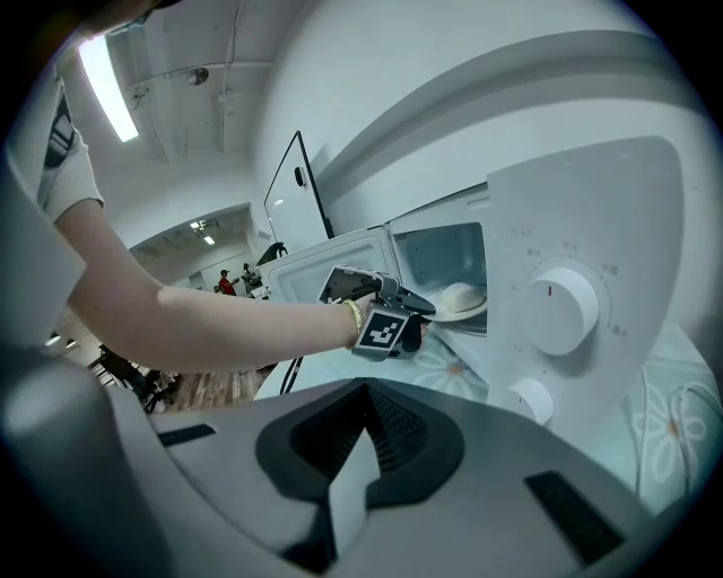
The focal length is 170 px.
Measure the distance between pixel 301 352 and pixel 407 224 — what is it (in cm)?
27.7

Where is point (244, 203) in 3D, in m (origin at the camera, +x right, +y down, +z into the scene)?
(-1.818, -1.306, 2.140)

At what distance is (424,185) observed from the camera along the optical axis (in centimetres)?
70.7

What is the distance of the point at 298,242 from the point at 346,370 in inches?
47.45

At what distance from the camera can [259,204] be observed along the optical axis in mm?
2253

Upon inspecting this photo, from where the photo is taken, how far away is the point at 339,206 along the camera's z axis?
1.206 m

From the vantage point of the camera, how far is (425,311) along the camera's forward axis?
0.950ft

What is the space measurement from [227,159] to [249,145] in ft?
1.328

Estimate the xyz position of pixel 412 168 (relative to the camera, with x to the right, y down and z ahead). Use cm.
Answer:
(23.4, -58.0, 70.7)

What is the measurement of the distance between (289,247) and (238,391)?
156.3 cm

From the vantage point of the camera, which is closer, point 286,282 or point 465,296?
point 465,296

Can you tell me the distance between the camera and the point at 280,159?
132.7cm

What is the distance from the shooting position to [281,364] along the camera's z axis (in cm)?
42.2

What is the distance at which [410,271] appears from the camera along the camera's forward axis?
0.437m

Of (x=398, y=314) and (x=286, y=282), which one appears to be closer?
(x=398, y=314)

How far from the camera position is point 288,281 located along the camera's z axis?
1.417 feet

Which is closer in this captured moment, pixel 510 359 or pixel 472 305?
pixel 510 359

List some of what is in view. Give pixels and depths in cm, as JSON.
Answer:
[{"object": "pale rounded bun", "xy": [461, 297], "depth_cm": 29.7}]
